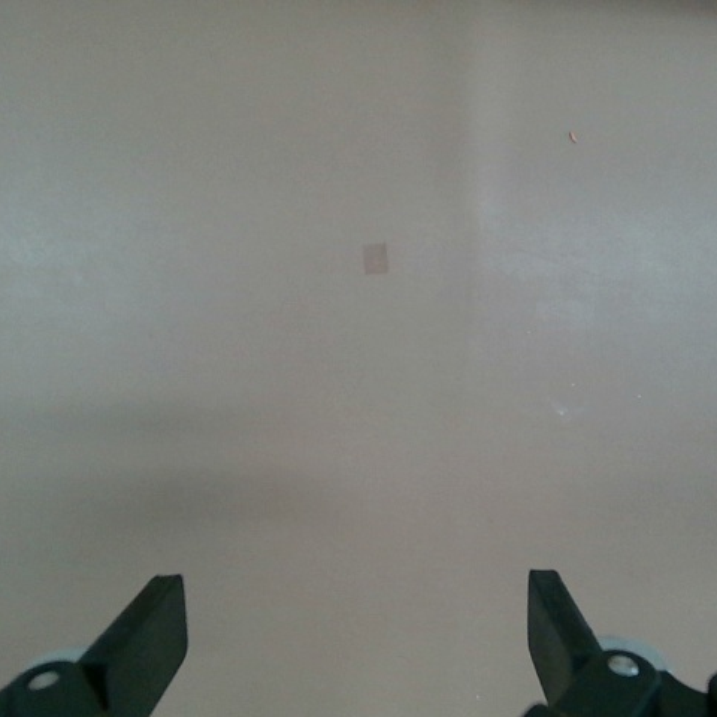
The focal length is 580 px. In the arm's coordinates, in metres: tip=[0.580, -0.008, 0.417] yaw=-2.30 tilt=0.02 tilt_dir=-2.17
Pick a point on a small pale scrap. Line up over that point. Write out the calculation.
Small pale scrap: at (374, 253)
Going straight down, the gripper lands at: (378, 391)
Offset right in the image ~ 0.000 m
Offset up in the image ~ 0.138 m
Image right, in the arm's axes = (cos(yaw), sin(yaw)) = (cos(-2.30), sin(-2.30)) = (-0.666, -0.746)
Image up, in the arm's axes = (-sin(yaw), cos(yaw)) = (0.746, -0.666)
Move = offset right * image right + offset up * image up = 0.000 * (-0.666, -0.746) + 0.138 * (0.746, -0.666) = (0.103, -0.092) m
New position = tip + move = (0.580, -0.008) + (0.103, -0.092) = (0.683, -0.100) m
Length of the move = sqrt(0.103**2 + (-0.092)**2) = 0.138 m
Lined up already (within 0.02 m)? 0.138 >= 0.02, so no
